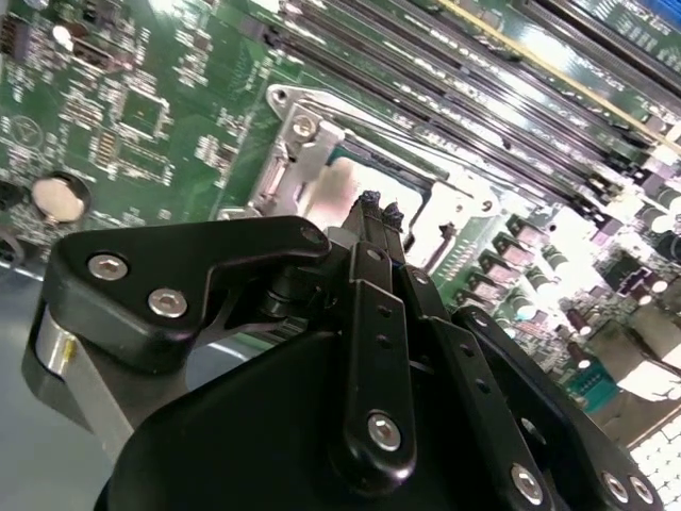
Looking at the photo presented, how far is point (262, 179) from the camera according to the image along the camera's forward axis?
16.8 centimetres

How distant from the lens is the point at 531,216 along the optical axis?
0.179 metres

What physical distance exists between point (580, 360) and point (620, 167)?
0.096 metres

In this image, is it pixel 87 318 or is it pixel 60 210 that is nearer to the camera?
pixel 87 318

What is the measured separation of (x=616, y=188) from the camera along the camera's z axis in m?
0.158

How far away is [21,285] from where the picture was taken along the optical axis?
0.183 meters

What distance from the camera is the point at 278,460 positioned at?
5.9cm

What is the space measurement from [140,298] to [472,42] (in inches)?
5.33

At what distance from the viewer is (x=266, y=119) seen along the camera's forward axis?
0.528 ft

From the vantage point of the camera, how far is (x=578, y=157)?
163 mm

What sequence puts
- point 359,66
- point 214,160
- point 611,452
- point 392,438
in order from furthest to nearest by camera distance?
point 214,160 > point 359,66 > point 611,452 > point 392,438

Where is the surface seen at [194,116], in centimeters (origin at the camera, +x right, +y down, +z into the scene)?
(-5.5, -5.2, 16.1)

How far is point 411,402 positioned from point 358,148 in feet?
0.365

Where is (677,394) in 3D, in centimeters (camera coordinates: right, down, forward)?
(15.1, 6.3, 18.6)

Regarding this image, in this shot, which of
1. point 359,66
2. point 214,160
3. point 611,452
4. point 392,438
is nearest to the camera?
point 392,438

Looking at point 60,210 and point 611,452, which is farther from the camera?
point 60,210

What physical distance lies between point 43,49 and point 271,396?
6.27 inches

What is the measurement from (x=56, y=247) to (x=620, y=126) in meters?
0.182

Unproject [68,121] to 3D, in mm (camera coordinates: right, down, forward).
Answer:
(-105, -51, 163)

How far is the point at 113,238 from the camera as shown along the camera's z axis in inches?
3.05

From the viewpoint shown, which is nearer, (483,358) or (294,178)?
(483,358)

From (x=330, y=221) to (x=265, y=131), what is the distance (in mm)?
44

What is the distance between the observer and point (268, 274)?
0.103m
